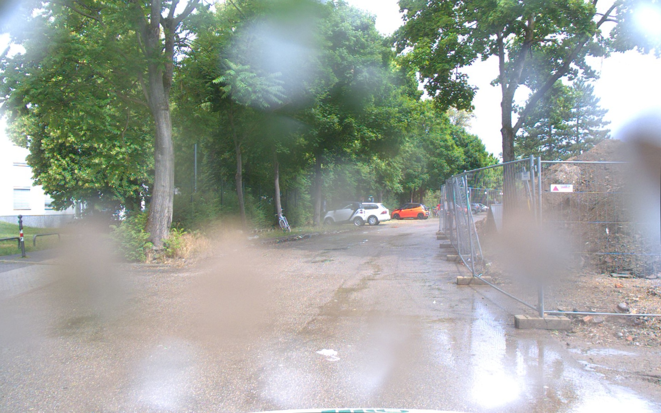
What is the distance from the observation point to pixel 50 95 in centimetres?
1282

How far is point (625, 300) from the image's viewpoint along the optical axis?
7993 mm

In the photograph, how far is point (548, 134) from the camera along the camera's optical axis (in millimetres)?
71326

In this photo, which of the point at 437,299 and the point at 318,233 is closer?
the point at 437,299

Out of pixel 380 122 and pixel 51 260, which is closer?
pixel 51 260

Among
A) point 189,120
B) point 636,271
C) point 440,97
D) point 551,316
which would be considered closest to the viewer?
point 551,316

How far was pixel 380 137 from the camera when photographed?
87.8 ft

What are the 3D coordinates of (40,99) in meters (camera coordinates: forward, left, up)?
(12.77, 6.78, 2.27)

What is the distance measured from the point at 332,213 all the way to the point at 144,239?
22.5m

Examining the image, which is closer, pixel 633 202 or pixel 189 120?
pixel 633 202

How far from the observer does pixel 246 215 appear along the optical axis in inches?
880

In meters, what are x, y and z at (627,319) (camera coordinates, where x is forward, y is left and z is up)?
(7.03, -3.69, -1.41)

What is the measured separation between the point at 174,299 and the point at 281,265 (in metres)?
4.86

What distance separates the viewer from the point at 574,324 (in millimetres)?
6664

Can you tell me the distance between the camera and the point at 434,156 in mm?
67870

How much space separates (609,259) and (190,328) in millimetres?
9985

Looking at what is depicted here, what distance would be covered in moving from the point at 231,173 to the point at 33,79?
10506mm

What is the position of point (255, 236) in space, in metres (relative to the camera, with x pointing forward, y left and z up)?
(20.51, 2.95, -1.16)

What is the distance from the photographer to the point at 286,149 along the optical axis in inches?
921

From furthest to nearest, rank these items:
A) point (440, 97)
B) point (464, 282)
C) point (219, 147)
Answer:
point (219, 147)
point (440, 97)
point (464, 282)

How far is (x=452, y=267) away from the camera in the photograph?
492 inches

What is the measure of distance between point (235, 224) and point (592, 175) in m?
17.0

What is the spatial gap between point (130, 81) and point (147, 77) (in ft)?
5.77
